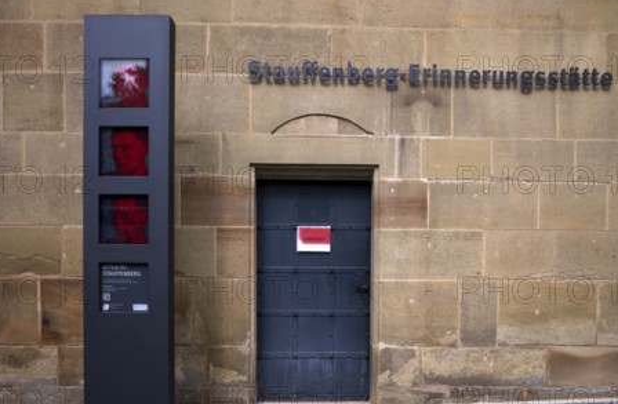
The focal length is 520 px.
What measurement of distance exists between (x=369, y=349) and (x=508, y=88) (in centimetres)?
309

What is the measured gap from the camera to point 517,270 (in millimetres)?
5320

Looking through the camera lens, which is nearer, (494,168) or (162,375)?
(162,375)

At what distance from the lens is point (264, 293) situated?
214 inches

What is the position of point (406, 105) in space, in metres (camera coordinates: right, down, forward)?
(1.00, -0.99, 5.29)

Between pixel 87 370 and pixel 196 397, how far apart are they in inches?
49.0

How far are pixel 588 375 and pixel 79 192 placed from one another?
559 centimetres

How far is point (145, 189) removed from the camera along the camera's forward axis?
14.2 ft

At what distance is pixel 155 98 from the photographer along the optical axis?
4334 millimetres

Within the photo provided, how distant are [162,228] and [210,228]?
92cm

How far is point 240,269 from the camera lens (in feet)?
17.1

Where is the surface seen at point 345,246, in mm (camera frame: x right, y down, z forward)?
(389, 469, 5459)

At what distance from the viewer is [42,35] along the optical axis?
17.3 ft

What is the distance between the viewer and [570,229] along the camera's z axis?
17.5ft

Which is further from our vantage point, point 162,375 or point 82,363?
point 82,363

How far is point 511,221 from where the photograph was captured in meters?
5.32

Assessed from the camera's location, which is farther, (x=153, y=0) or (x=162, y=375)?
(x=153, y=0)

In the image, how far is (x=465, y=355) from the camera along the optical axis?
209 inches

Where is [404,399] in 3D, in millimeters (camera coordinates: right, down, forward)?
(990, 2034, 5268)

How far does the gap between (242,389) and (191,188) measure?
6.93 feet

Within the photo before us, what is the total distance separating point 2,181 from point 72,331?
1.68 m
